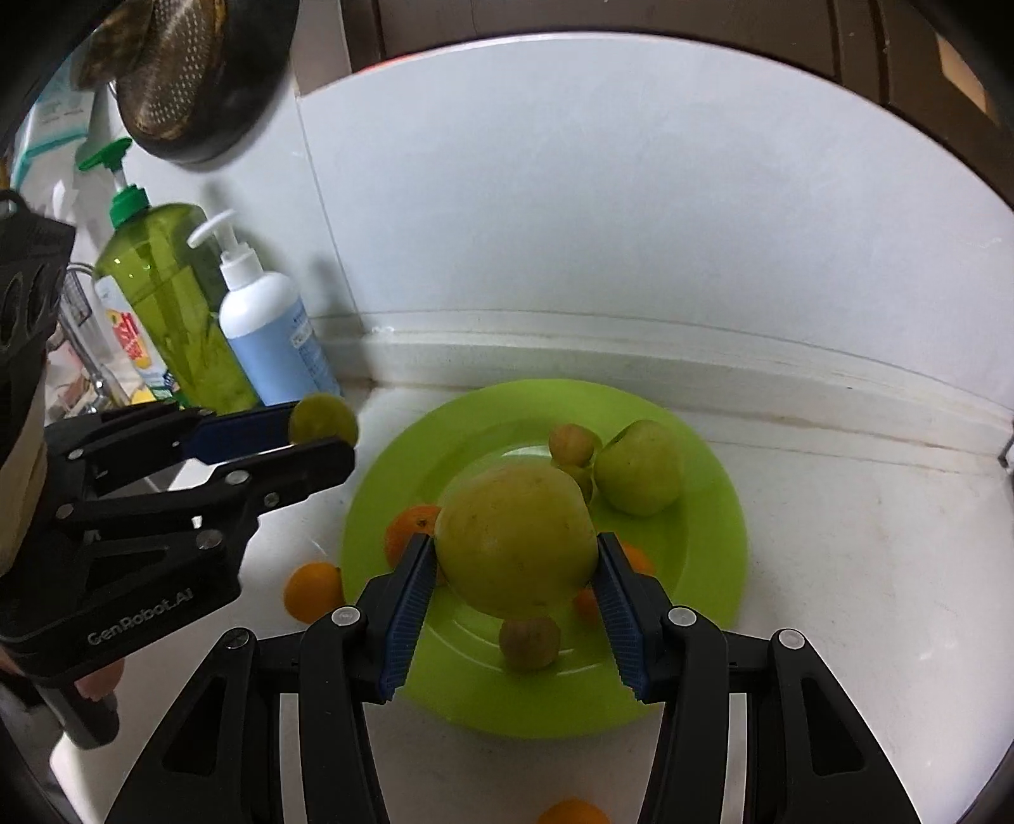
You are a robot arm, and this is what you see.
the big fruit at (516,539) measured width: 0.04 metres
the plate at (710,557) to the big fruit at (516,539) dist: 0.13 metres
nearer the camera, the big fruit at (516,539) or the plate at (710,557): The big fruit
